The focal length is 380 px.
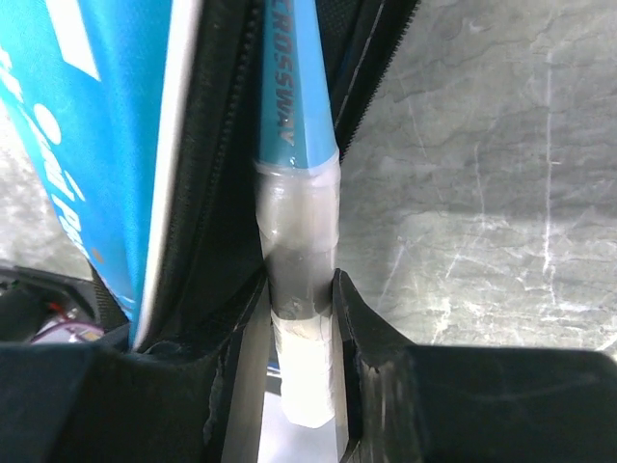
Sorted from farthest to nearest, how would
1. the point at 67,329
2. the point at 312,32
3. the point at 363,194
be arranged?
the point at 67,329, the point at 363,194, the point at 312,32

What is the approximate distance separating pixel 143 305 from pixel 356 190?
0.10 m

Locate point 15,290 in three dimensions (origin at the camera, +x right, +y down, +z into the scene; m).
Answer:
(-0.365, 0.074, 0.456)

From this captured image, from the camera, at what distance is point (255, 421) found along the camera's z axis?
103mm

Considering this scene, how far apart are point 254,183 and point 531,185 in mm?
99

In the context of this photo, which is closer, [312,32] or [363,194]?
[312,32]

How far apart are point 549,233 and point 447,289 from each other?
56 mm

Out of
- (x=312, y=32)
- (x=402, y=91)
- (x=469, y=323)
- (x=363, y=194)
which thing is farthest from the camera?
(x=469, y=323)

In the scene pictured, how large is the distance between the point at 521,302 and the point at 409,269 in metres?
0.05

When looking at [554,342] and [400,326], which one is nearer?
[554,342]

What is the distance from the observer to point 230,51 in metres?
0.08

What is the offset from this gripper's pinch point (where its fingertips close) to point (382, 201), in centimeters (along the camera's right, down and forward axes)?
(3.5, -3.1, 2.0)

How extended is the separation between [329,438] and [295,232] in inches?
13.51

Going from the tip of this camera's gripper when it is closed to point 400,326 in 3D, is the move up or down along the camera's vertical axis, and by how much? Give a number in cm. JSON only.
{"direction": "down", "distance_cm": 3.8}

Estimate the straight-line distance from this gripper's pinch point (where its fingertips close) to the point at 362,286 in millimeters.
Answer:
73

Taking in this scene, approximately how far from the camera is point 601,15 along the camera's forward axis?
99 mm

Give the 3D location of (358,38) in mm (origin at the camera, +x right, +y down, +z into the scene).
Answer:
(13, -59, 116)

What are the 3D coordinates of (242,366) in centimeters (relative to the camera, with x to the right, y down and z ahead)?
(-1.6, 3.0, 8.3)

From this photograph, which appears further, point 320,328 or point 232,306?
point 320,328

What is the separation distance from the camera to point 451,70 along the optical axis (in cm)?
12.3

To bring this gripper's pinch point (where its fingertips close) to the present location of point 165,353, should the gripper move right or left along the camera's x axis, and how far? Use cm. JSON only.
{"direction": "left", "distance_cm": 2.2}

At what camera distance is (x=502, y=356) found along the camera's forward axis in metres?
0.03

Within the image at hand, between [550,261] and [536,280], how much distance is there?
1.2 centimetres

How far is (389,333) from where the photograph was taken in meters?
0.08

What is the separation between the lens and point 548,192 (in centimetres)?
13.5

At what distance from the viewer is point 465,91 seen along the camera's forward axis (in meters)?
0.12

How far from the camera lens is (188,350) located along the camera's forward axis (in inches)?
2.76
